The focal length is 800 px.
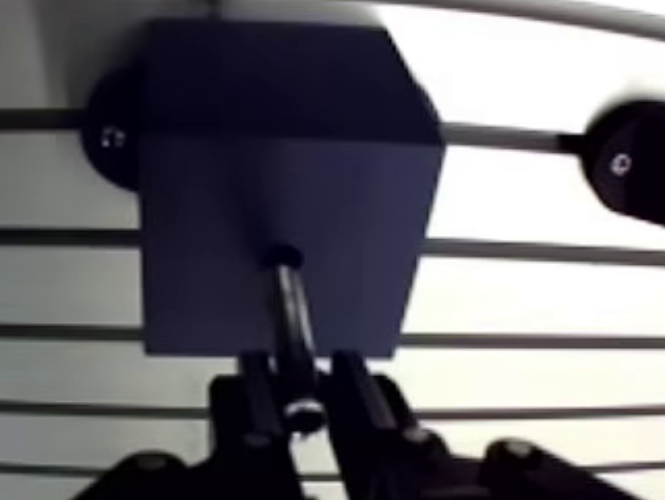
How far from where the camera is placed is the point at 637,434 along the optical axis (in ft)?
1.33

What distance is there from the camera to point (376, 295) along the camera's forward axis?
21.9cm

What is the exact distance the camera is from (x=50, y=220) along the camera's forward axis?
27.4 centimetres

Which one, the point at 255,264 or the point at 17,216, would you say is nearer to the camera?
the point at 255,264

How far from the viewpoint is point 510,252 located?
0.32 m

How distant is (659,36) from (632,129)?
0.04 metres

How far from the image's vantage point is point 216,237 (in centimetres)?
20.0

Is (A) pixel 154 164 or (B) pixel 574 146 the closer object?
(A) pixel 154 164

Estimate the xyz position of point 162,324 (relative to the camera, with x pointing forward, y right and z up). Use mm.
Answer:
(216, -47, -21)

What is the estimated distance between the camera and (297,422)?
0.547ft

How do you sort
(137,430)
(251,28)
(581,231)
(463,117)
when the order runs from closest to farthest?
(251,28) < (463,117) < (581,231) < (137,430)

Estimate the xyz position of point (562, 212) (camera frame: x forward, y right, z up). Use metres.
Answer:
(0.301, 0.090, 0.015)

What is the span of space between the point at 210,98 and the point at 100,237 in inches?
4.39

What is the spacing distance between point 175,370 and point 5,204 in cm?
10.7

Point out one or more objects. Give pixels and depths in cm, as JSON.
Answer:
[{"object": "dark blue block", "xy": [259, 133], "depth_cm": 18.5}]

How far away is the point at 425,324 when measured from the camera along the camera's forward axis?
1.087 feet

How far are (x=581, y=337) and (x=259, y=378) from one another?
0.23 m

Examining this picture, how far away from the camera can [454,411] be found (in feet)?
1.23
